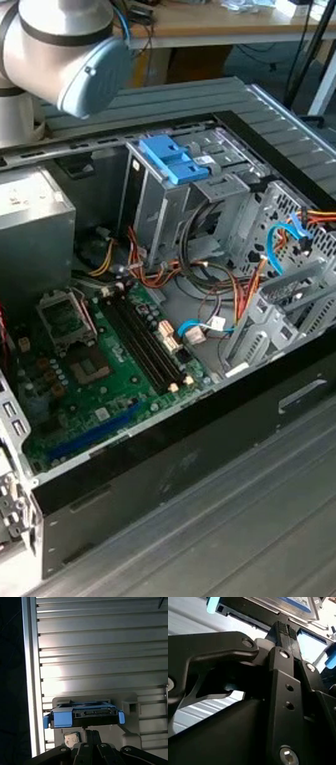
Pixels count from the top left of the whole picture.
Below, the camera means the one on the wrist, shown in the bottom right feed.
depth at the spot at pixel <269, 632>: 16.3 cm
measured depth of the spot at pixel <257, 702>: 9.1 cm
closest to lens, the spot at pixel <202, 738> or the spot at pixel <231, 634>: the spot at pixel <202, 738>
camera distance difference the spot at pixel <307, 682> vs the spot at pixel <307, 731>: 2.2 cm
the spot at pixel <307, 731> to the spot at pixel <202, 738> straight line: 4.0 cm
